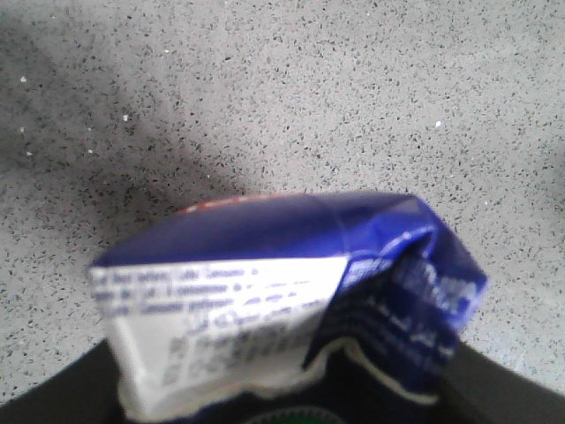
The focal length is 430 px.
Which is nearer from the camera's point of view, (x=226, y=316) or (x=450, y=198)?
(x=226, y=316)

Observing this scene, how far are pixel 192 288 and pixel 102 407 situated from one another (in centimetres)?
2.4

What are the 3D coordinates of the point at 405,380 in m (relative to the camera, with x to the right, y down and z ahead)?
(0.020, 0.031, 0.073)

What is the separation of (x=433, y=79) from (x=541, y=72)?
88mm

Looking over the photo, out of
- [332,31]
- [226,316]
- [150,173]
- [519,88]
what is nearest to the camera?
[226,316]

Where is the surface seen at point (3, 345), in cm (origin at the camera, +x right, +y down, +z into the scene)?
(-16.0, 8.8, 24.9)

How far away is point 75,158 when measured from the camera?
10.38 inches

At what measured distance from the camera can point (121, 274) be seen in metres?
0.06

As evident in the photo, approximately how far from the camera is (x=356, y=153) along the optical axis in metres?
0.29

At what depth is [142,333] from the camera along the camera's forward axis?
0.06 metres

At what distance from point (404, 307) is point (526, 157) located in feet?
0.97

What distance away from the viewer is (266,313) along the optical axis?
0.07 metres

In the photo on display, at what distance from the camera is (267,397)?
0.246ft

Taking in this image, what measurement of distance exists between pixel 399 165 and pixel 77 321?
22.7cm

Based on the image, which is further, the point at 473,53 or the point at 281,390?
the point at 473,53

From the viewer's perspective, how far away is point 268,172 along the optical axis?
28.4 cm

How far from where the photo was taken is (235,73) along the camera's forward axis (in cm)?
28.5

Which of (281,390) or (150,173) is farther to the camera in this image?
(150,173)

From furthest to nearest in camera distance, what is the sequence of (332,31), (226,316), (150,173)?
(332,31) → (150,173) → (226,316)

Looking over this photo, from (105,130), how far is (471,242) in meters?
0.25

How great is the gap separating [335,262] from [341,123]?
0.24m

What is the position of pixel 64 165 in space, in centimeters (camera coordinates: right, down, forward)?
(-13.1, -1.6, 26.2)

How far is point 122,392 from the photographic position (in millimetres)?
68
